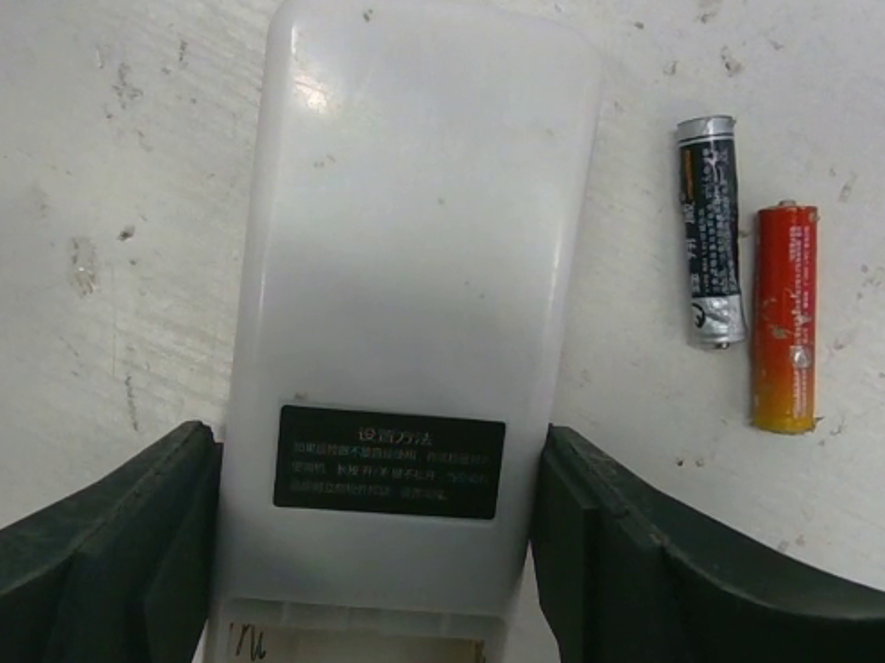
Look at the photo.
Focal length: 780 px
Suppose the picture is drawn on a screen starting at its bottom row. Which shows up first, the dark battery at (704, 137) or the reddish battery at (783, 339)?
the reddish battery
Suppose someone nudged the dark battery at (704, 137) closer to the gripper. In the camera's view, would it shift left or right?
left
